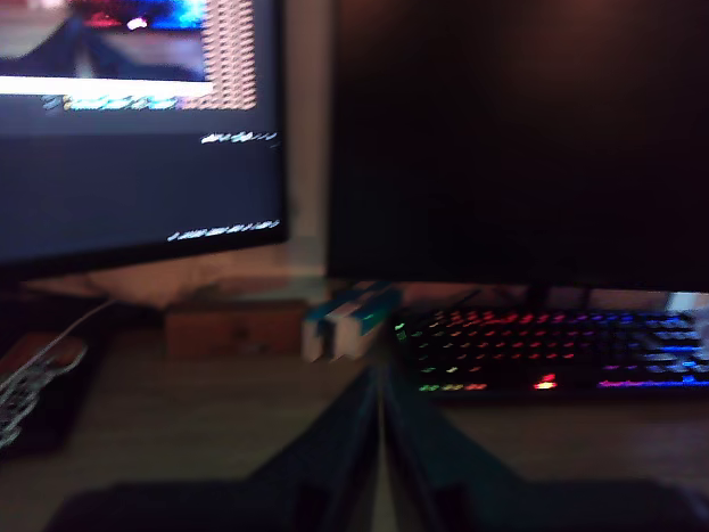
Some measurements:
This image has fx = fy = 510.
In this photo, does the lit keyboard at column 549, row 354 lie less than 30 centimetres from the point the shot was taken from?
=> no
Find the distance between the surface at column 260, row 415 and the camera. Answer in centimeters. A rough figure will do. Say it as you would aloud.
=> forty-seven centimetres
